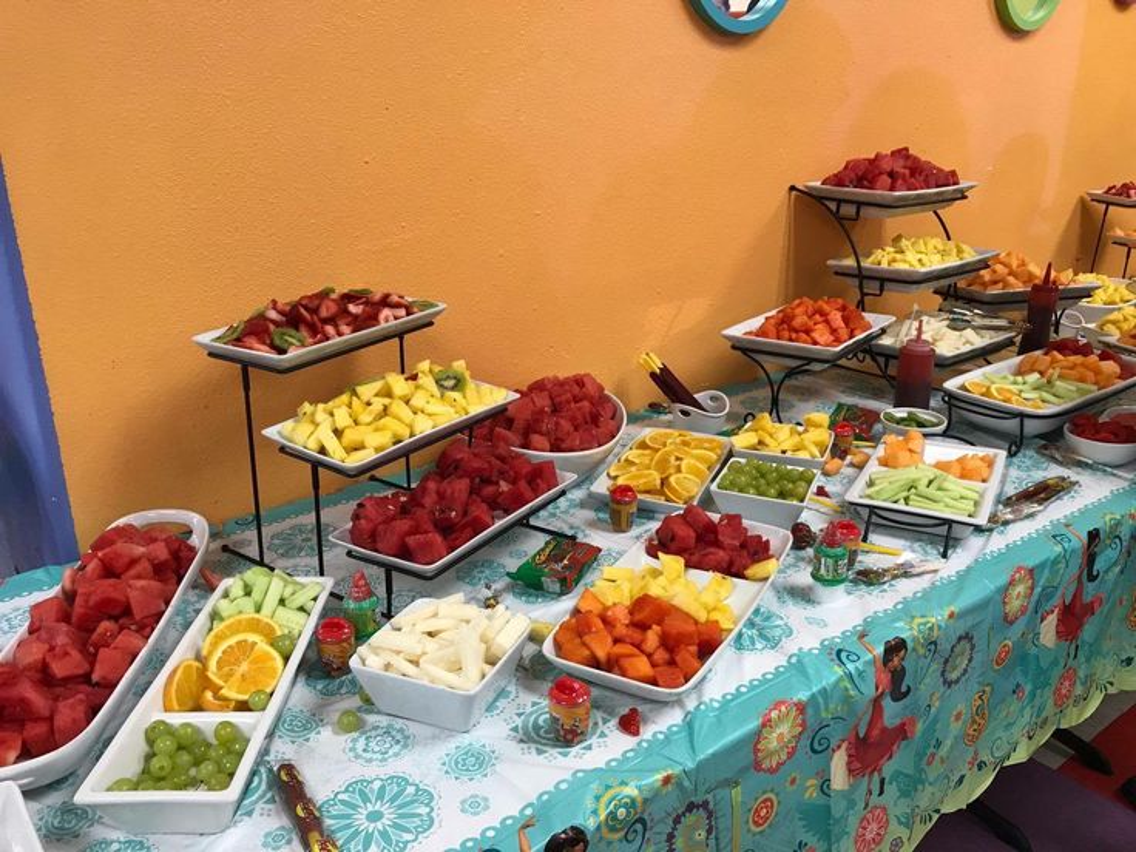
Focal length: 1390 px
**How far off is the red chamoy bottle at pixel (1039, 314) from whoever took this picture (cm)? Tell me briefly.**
The depth is 276 cm.

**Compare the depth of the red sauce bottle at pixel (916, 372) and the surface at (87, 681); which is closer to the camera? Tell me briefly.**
Should be the surface at (87, 681).

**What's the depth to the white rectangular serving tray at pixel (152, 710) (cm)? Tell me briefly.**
That's 161 cm.

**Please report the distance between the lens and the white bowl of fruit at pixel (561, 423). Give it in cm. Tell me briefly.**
About 217 cm.

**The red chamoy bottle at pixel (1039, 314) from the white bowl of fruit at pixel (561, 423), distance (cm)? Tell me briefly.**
roughly 114 cm

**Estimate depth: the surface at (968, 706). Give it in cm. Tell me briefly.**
Approximately 198 cm.

